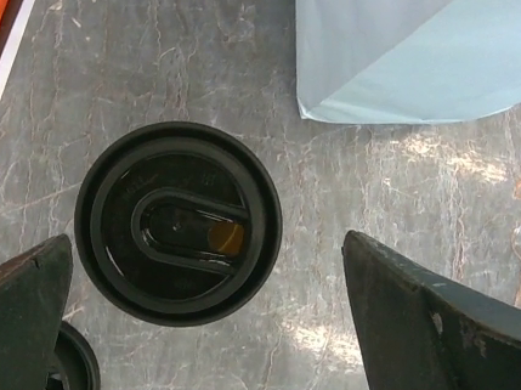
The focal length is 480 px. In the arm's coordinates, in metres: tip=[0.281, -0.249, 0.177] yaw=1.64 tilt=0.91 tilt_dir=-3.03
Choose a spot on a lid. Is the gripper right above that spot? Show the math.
Lid: at (179, 208)
Where the gripper would land: (214, 235)
Gap right in the picture ~ -0.014 m
Gap up in the picture ~ 0.011 m
Picture right, in the arm's axes = (cos(yaw), sin(yaw)) = (cos(1.64), sin(1.64)) = (-0.069, 0.998)
Picture up, in the arm's axes = (-sin(yaw), cos(yaw)) = (-0.998, -0.069)
Move = gap right * picture right + gap up * picture up = -0.014 * (-0.069, 0.998) + 0.011 * (-0.998, -0.069) = (-0.010, -0.015) m
Target = tip + move = (0.281, -0.249) + (-0.010, -0.015) = (0.271, -0.264) m
Distance to move = sqrt((-0.010)**2 + (-0.015)**2) = 0.018 m
Lined up (within 0.02 m)? 0.018 < 0.02, so yes
